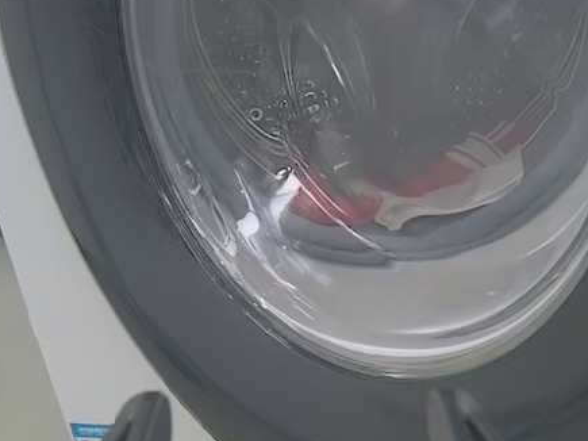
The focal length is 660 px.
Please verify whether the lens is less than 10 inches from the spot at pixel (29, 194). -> No
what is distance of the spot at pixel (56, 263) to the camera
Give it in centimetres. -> It's roughly 51.0 centimetres from the lens.
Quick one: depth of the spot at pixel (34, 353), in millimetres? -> Depth: 930 millimetres.
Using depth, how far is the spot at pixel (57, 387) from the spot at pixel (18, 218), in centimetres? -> Looks like 15.9 centimetres.
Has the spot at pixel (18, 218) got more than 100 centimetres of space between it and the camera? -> No
